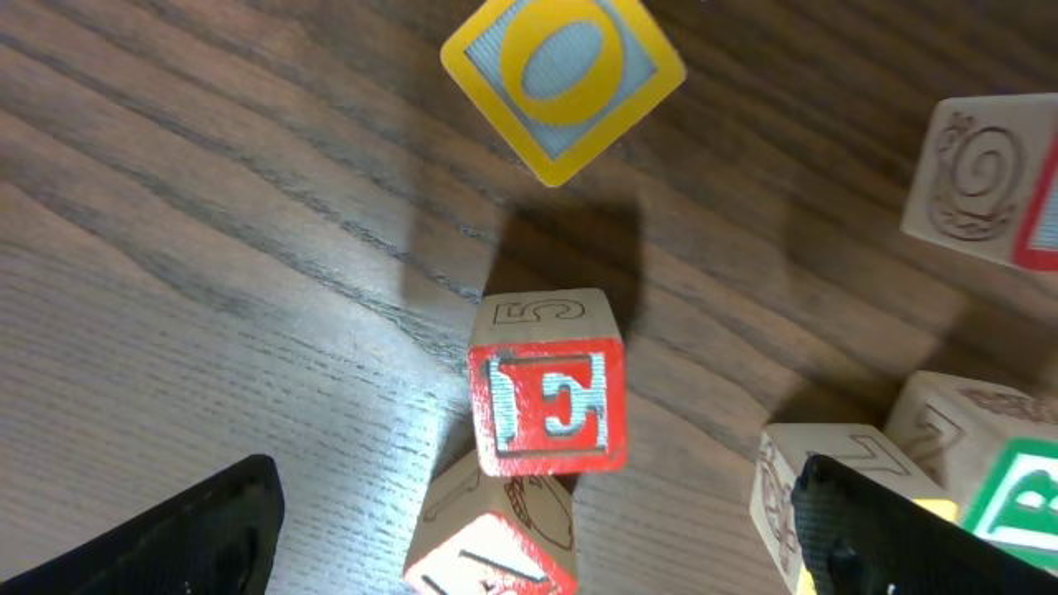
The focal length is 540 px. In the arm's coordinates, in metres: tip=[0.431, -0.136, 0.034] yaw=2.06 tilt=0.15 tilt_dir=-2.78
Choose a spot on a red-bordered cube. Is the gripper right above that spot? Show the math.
Red-bordered cube: pixel (546, 357)
Going straight down, the gripper lands at: (527, 446)
Gap right in the image ≈ 0.003 m
Gap up in the image ≈ 0.019 m
Image right, in the arm's axes = (cos(yaw), sin(yaw)) = (cos(2.06), sin(2.06)) = (-0.470, 0.883)
Image up, in the arm's axes = (-sin(yaw), cos(yaw)) = (-0.883, -0.470)
Move = gap right · image right + gap up · image up = 0.003 · (-0.470, 0.883) + 0.019 · (-0.883, -0.470) = (-0.018, -0.006) m
Goal = tip + move = (0.431, -0.136) + (-0.018, -0.006) = (0.413, -0.142) m
Length of the move = √((-0.018)² + (-0.006)²) = 0.019 m
Lined up (within 0.02 m)? 0.019 < 0.02, so yes
